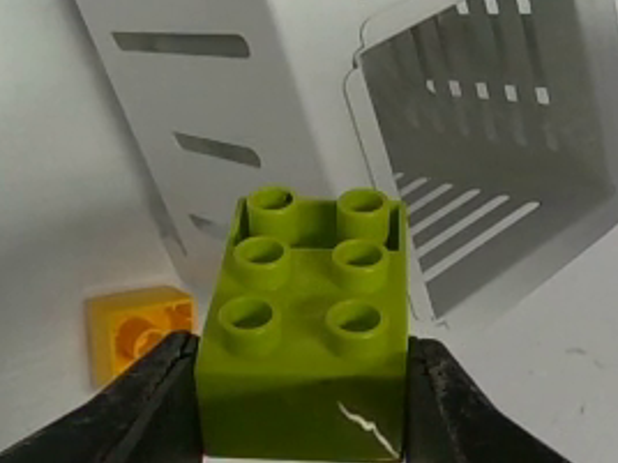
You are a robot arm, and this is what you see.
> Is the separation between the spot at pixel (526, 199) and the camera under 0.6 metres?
Yes
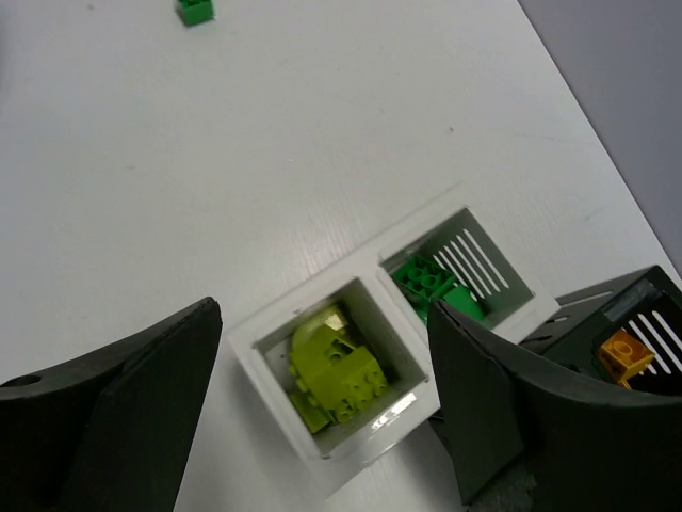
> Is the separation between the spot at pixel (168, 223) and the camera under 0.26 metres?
No
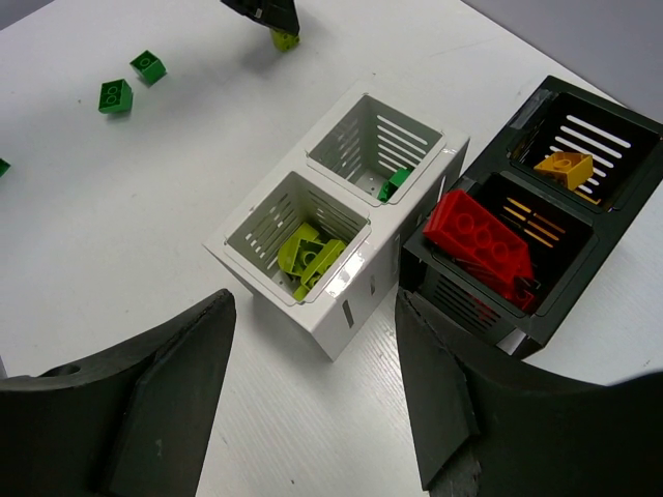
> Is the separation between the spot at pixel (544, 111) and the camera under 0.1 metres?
No
